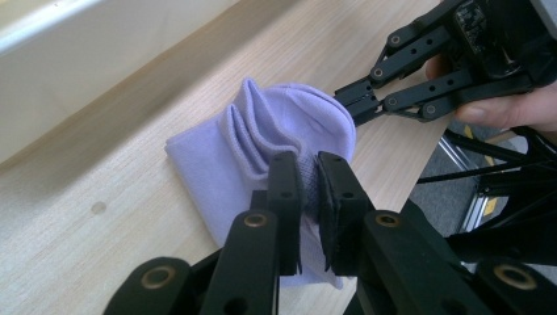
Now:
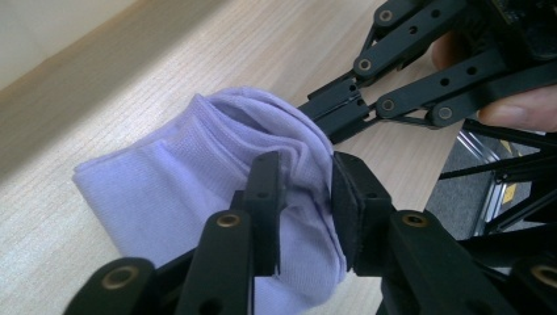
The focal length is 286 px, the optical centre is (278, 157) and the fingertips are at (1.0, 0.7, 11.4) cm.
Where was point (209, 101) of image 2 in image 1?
[262, 93]
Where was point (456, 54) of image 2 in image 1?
[443, 70]
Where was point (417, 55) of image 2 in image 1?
[415, 69]
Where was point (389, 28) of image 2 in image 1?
[397, 48]
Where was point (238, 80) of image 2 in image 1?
[283, 78]
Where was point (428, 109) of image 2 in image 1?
[420, 107]
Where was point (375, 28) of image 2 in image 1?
[387, 47]
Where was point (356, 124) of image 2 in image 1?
[370, 113]
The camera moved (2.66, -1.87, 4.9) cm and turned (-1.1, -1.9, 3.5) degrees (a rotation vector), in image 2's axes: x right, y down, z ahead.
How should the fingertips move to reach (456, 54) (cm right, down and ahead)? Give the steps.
Match in image 1: (443, 70)
Lens distortion: small
With the camera's turn undone = (443, 70) rotated by (1.1, 1.9, -3.5) degrees = (451, 52)
Shift in x = 451 - 456 = -5 px, too small to triangulate
Estimated depth ~ 13.4 cm
Right of the camera = (x - centre x) * depth / focal length = (456 - 278) * 13.4 / 286 = 8.3 cm
Down from the camera = (y - centre y) * depth / focal length = (54 - 157) * 13.4 / 286 = -4.8 cm
From the fingertips = (right, down, depth) - fingertips = (8.3, -4.8, 13.4) - (1.0, 0.7, 11.4) = (7.3, -5.5, 2.0) cm
Between the fingers? no
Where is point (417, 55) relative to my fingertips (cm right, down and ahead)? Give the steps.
Match in image 1: (415, 69)
Lens distortion: small
With the camera's turn undone = (415, 69) rotated by (1.1, 1.9, -3.5) degrees = (422, 53)
Shift in x = 422 - 417 = 5 px, too small to triangulate
Estimated depth ~ 14.7 cm
Right of the camera = (x - centre x) * depth / focal length = (417 - 278) * 14.7 / 286 = 7.1 cm
Down from the camera = (y - centre y) * depth / focal length = (55 - 157) * 14.7 / 286 = -5.2 cm
From the fingertips = (right, down, depth) - fingertips = (7.1, -5.2, 14.7) - (1.0, 0.7, 11.4) = (6.1, -5.9, 3.3) cm
Between the fingers? no
